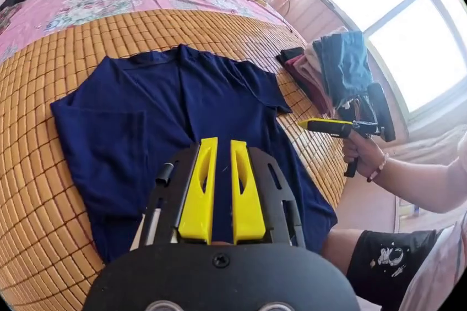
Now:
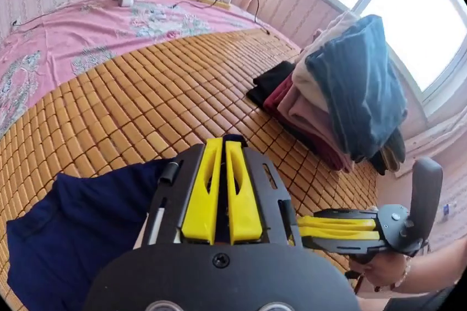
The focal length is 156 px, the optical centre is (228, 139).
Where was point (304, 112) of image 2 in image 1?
[308, 69]
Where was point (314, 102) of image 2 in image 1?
[314, 66]
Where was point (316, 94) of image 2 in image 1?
[315, 62]
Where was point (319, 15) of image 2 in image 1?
[334, 29]
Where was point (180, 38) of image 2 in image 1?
[238, 15]
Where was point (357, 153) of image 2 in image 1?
[336, 98]
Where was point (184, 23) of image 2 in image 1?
[238, 7]
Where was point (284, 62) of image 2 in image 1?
[300, 47]
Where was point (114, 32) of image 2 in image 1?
out of view
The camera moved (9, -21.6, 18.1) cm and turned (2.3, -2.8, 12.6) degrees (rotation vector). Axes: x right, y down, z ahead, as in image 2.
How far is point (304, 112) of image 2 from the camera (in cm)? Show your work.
In image 1: (308, 69)
Lens distortion: too large to triangulate
Estimated depth ≈ 25.5 cm
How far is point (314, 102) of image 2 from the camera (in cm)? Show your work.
In image 1: (314, 66)
Lens distortion: too large to triangulate
Estimated depth ≈ 24.6 cm
